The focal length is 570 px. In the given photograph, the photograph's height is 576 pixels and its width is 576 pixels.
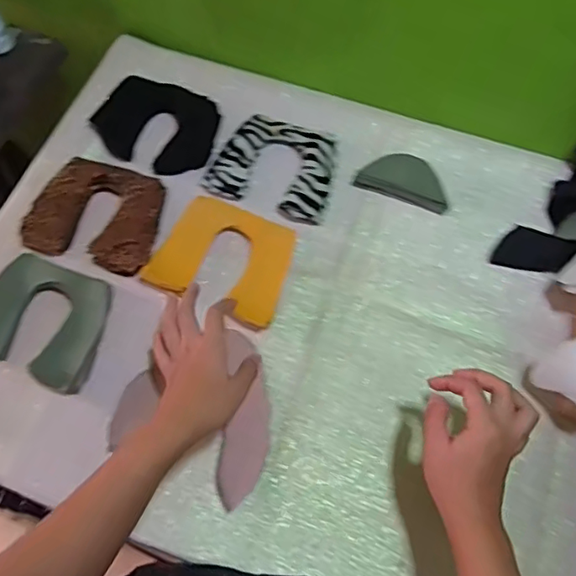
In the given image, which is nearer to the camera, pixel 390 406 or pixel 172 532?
pixel 172 532

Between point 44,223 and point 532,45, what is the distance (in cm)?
67.1

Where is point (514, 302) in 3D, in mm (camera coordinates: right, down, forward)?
(253, 14, 673)

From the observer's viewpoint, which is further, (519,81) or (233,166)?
(519,81)

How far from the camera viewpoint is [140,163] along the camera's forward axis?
2.441 feet

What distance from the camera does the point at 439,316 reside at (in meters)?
0.664

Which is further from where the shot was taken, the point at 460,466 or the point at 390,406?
the point at 390,406

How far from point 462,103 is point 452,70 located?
0.165 feet

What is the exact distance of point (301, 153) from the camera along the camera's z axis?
725mm

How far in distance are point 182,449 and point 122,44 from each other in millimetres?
607

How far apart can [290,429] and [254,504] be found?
0.082 m

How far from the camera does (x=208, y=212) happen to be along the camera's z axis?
682 mm

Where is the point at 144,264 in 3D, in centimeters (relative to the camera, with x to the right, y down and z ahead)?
(-17.1, -2.8, 66.0)

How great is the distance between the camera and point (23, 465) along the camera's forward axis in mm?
598

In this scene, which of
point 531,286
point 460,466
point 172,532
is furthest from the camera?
point 531,286

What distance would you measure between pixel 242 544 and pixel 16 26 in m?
0.799

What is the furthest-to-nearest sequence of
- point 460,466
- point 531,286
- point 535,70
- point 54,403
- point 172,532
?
point 535,70 → point 531,286 → point 54,403 → point 172,532 → point 460,466

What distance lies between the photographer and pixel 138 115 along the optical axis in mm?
749

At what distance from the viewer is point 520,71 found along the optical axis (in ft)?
2.591

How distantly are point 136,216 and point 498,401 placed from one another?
0.439 m

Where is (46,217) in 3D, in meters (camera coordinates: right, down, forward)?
(-0.296, -0.088, 0.671)

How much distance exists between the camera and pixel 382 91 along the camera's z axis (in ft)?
2.735

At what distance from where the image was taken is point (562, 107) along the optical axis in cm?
78.7
